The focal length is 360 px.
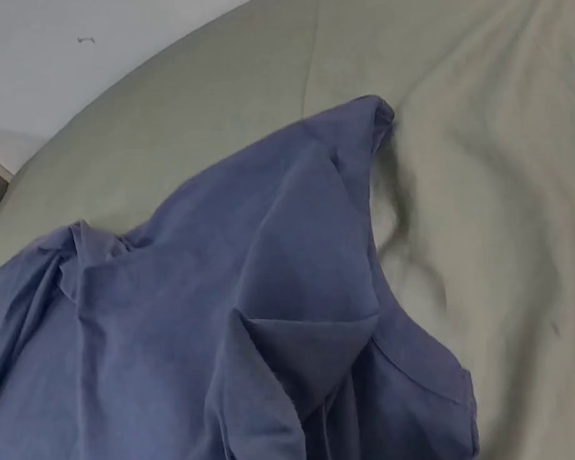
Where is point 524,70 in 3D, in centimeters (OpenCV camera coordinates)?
(17.5, -13.0, 21.8)

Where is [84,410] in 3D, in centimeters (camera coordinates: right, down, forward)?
(-12.1, 10.1, 16.7)

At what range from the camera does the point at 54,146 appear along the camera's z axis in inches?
32.64

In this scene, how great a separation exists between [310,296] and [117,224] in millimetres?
235

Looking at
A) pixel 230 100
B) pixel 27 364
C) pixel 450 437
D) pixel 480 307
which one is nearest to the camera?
pixel 450 437

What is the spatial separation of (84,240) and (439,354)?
28.7cm

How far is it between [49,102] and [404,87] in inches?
44.99

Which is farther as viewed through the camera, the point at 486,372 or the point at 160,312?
the point at 160,312

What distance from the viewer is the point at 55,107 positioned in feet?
3.191

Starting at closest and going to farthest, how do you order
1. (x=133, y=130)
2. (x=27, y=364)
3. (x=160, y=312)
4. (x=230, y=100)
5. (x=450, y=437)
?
(x=450, y=437) → (x=160, y=312) → (x=27, y=364) → (x=230, y=100) → (x=133, y=130)

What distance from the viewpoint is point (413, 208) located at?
17.6 cm

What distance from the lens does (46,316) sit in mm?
271

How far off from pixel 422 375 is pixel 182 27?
1.048 m

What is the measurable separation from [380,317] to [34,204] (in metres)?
0.665

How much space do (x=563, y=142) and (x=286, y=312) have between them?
185 mm

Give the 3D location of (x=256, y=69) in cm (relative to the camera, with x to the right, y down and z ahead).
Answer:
(-3.5, -19.7, 41.1)

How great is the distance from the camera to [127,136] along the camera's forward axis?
47.7 cm

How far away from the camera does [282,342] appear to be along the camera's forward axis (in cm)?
12.8

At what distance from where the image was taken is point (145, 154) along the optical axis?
1.281ft

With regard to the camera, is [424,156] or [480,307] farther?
[424,156]

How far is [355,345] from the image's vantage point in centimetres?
13.2

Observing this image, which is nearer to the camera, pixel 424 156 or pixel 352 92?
pixel 424 156

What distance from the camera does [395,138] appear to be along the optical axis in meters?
0.215
